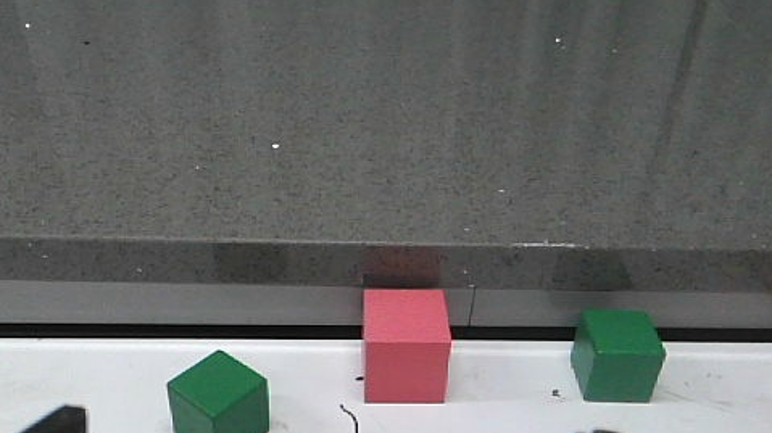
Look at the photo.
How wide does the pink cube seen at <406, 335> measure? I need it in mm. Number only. 58
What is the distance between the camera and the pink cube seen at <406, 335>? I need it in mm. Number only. 543
